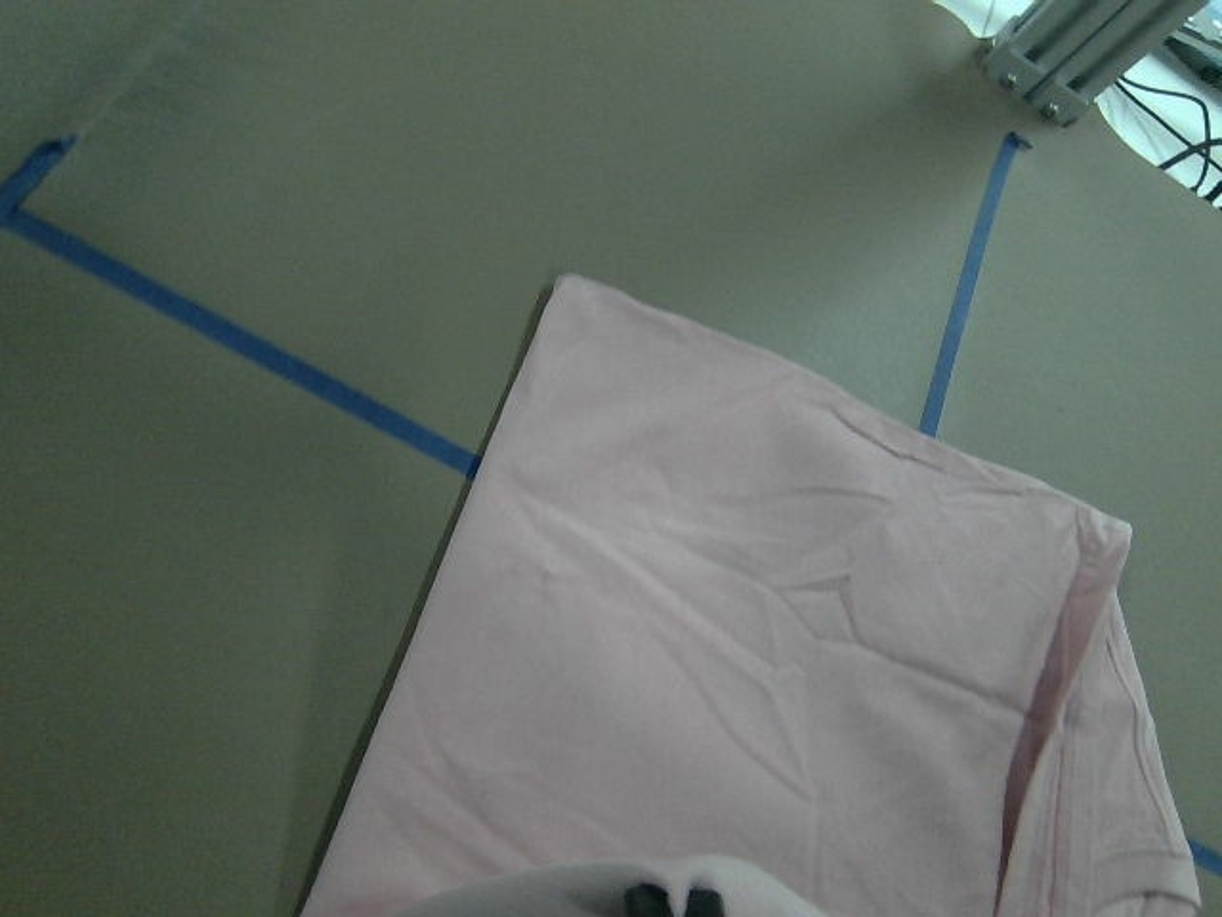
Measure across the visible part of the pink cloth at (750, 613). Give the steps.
True size ≈ 22.8 cm
Edges: (750, 346), (750, 860)
Size in pixels = 860 − 346 = 514 px
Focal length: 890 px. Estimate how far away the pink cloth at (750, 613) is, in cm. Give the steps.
Distance = focal length × true size ÷ size in pixels = 890 × 22.8 ÷ 514 = 39.5 cm
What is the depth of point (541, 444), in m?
0.38
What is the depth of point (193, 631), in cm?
32.0
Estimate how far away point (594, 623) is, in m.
0.36
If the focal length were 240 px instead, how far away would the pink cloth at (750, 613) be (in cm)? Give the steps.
Distance = focal length × true size ÷ size in pixels = 240 × 22.8 ÷ 514 = 10.6 cm
